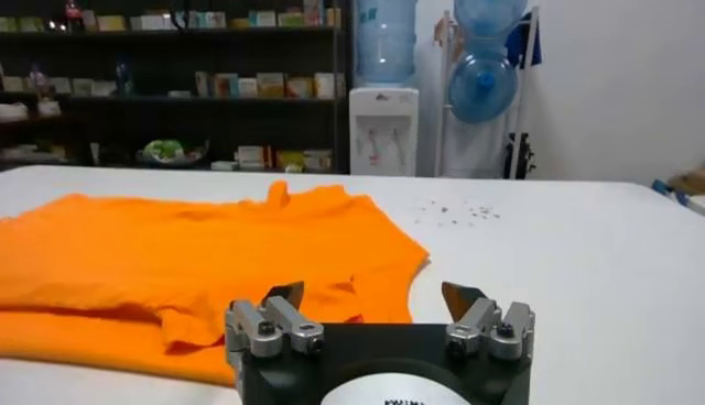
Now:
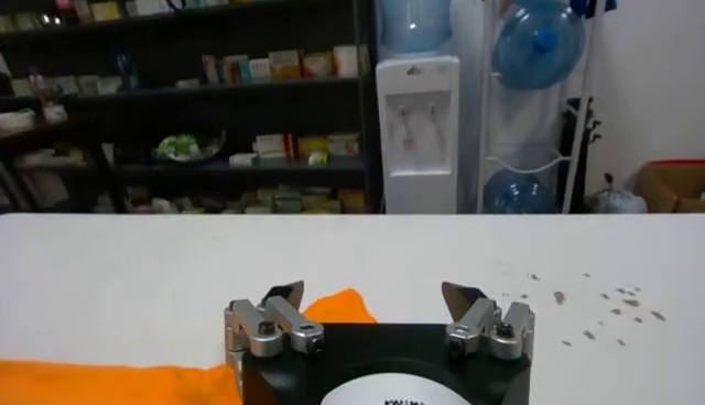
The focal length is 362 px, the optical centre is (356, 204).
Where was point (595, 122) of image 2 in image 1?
[530, 154]
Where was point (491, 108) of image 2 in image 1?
[448, 137]
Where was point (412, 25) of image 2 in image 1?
[382, 60]
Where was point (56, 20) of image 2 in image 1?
[62, 26]
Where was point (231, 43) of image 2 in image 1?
[224, 62]
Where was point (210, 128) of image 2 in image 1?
[196, 137]
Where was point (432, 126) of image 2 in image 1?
[394, 145]
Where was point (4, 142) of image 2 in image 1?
[1, 127]
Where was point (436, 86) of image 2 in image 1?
[399, 111]
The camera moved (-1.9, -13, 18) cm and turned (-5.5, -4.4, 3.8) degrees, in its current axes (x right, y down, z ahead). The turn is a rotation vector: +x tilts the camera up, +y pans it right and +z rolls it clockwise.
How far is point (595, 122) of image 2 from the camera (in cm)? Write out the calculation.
Match in image 1: (530, 154)
Lens distortion: small
With the camera's turn undone = (530, 154) rotated by (5.5, 4.4, -3.8) degrees = (564, 102)
Disparity in x = 564 - 595 = -31 px
Pixels from centre = 564 - 356 = 208 px
Depth = (focal length * move right - pixels from centre * move ahead) / disparity = (362 * (-1.9) - 208 * 18) / (-31) = (-687.8 - 3744) / (-31) = -4431.8 / (-31) = 143.0 cm
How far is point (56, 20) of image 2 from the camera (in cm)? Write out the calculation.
Match in image 1: (62, 26)
Lens distortion: small
With the camera's turn undone = (62, 26) rotated by (5.5, 4.4, -3.8) degrees = (81, 12)
Disparity in x = 81 - 56 = 25 px
Pixels from centre = 81 - 356 = -275 px
Depth = (focal length * move right - pixels from centre * move ahead) / disparity = (362 * (-1.9) - (-275) * 18) / 25 = (-687.8 - (-4950)) / 25 = 4262.2 / 25 = 170.5 cm
